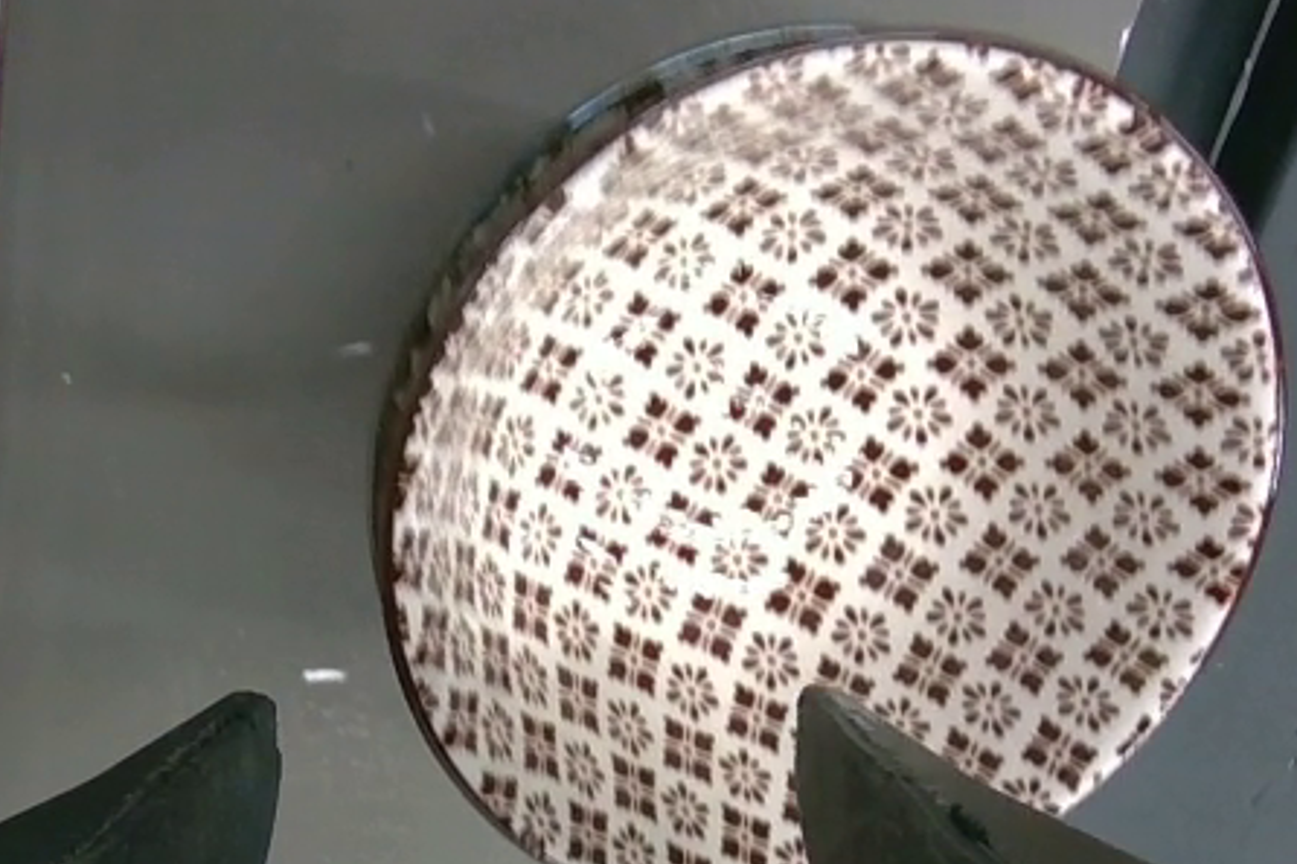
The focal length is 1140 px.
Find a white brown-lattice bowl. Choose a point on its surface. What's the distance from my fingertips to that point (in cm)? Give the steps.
Where the fingertips would meet: pixel (531, 718), depth: about 14.9 cm
White brown-lattice bowl: pixel (830, 455), depth: about 18.8 cm
Forward = object depth - fingertip depth = 18.8 - 14.9 = 3.9 cm
Right of the fingertips: about 5.0 cm
Down from the fingertips: about -3.8 cm
Total distance = sqrt(forward^2 + right^2 + down^2) = sqrt(3.9^2 + 5.0^2 + (-3.8)^2) = 7.4 cm
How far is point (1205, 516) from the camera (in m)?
0.153
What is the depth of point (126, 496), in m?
0.194
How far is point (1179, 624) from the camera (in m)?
0.157
